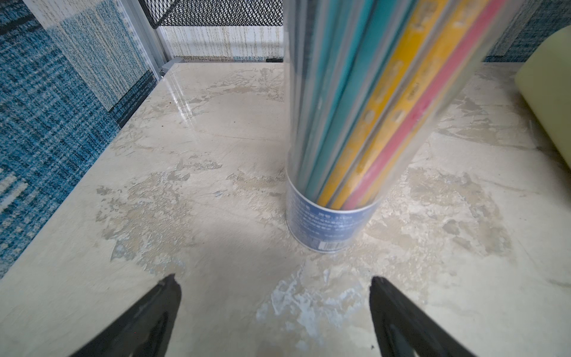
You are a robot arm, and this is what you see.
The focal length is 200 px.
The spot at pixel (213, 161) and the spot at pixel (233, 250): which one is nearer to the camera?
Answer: The spot at pixel (233, 250).
